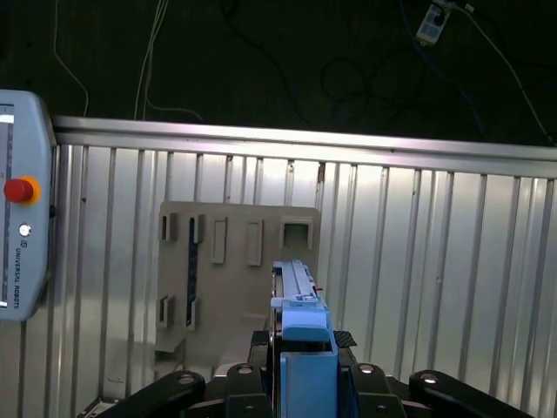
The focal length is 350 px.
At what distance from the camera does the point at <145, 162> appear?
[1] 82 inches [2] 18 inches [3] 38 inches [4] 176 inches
2
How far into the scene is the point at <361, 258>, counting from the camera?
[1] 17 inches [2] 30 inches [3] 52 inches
1
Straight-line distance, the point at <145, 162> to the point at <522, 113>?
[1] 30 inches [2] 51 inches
2
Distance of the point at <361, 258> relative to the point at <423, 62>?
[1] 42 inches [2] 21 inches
1
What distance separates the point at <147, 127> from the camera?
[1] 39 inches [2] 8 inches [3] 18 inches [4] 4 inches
3
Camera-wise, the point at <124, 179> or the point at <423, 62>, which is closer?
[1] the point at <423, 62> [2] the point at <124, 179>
2
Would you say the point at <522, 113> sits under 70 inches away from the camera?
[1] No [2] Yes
2
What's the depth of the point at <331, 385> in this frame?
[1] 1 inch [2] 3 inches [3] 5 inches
3
